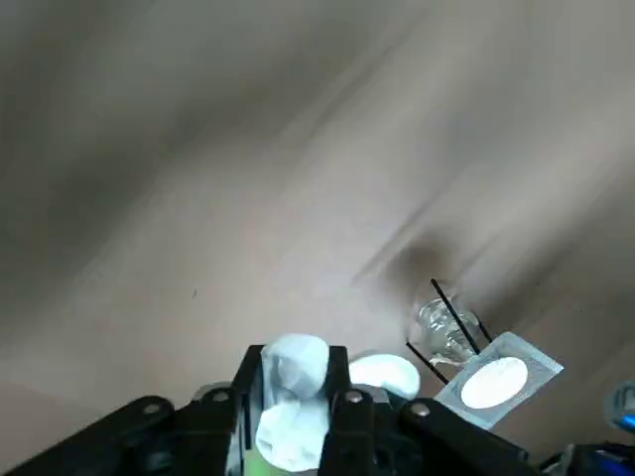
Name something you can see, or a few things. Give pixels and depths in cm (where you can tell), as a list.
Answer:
- clear glass vessel [444, 329]
- clay [295, 402]: 13.9 cm

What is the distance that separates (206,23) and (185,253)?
22.2cm

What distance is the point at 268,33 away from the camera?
333mm

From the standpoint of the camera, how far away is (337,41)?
0.348 m

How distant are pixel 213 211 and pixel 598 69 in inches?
17.59

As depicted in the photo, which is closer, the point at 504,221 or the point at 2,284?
the point at 2,284

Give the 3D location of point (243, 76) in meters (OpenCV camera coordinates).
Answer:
(-0.068, -0.150, 0.345)

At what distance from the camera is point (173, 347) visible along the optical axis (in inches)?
18.44

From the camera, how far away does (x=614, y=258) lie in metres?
0.575

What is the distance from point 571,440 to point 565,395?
18.4 cm

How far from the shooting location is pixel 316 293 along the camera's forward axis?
18.85 inches

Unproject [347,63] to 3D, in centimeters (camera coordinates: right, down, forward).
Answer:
(2.7, -16.8, 35.9)

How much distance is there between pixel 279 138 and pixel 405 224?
183mm

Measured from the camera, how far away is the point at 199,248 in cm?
41.5

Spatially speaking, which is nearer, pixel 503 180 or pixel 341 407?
pixel 341 407

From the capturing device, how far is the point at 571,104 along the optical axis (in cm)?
43.4

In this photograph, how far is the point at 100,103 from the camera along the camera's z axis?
329mm

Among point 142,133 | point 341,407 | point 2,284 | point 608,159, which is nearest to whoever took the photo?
point 341,407
